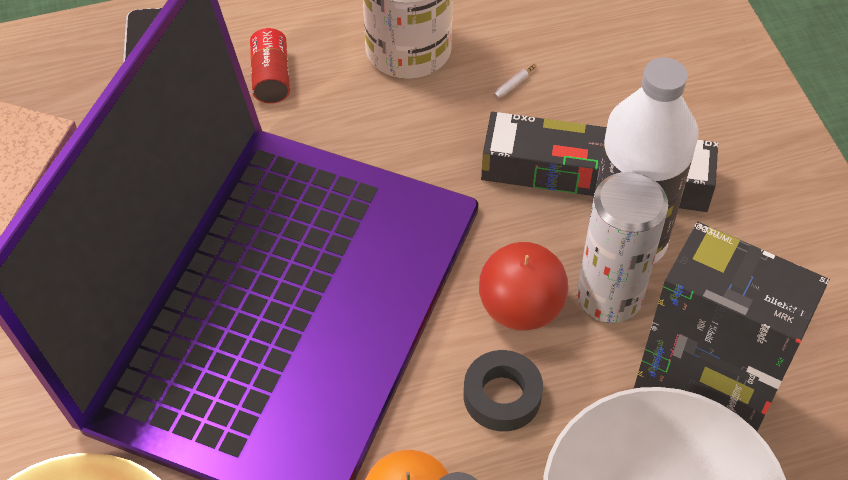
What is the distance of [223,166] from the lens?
41.65 inches

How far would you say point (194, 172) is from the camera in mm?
1016

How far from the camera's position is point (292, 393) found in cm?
96.3

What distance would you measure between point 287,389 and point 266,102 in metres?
0.293

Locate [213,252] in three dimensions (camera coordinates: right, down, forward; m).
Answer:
(-0.170, 0.010, 1.033)

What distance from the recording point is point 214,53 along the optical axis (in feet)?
3.292

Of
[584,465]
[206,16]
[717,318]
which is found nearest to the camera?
[717,318]

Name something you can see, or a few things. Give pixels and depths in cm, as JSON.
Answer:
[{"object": "laptop", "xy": [220, 273], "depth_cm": 102.2}]

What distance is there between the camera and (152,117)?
941 millimetres

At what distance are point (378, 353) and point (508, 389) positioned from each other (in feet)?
0.338

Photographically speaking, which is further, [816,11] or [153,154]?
[816,11]

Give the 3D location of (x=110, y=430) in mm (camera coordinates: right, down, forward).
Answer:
(-231, 140, 945)

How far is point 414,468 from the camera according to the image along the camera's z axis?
0.877 meters

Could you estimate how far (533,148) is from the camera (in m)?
1.062

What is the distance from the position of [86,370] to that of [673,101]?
465 mm

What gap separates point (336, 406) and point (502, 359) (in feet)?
0.427

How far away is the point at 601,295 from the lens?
979mm

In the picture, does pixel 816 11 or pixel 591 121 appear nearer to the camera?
pixel 591 121
